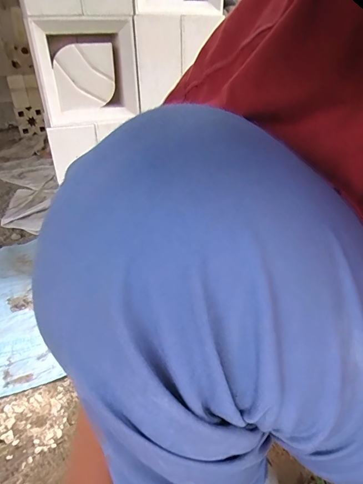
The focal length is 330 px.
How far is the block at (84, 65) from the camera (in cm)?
73.6
